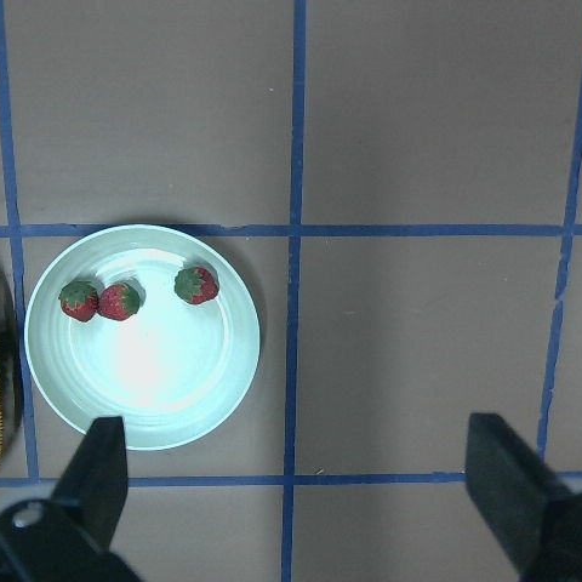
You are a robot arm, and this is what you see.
- Width across the strawberry at (194,284), please. Report lengths in centimetres. Roughly is fine.
- I'd estimate 3 centimetres.
- What's the 3D distance the strawberry at (194,284) to the plate at (170,369)? Report lengths in centimetres. Roughly is fine.
- Around 9 centimetres.
- depth from camera for the strawberry at (194,284)
Report lengths in centimetres. Roughly is fine.
- About 46 centimetres from the camera.
